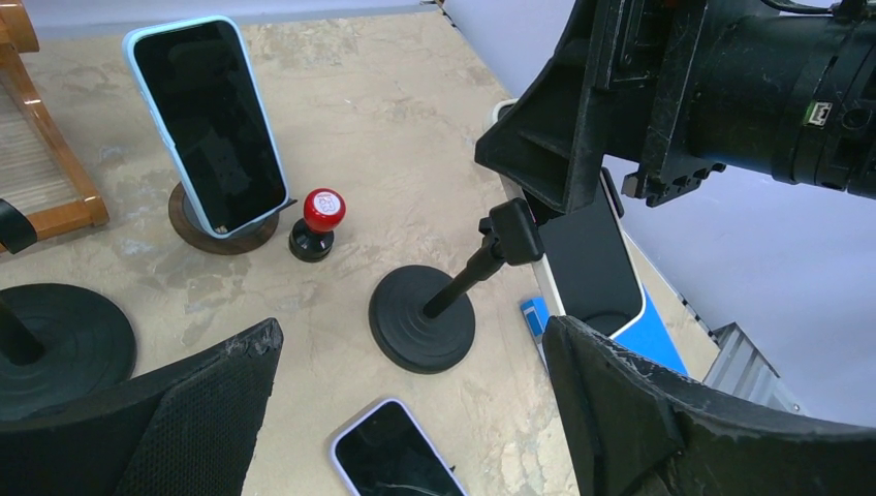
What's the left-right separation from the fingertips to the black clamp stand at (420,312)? Left: 1.5 centimetres
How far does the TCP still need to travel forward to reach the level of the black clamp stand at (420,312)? ~17.1 centimetres
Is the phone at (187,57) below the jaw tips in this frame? No
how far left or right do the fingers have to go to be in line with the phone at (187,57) Left: 15.9 centimetres
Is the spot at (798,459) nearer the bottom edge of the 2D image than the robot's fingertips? Yes
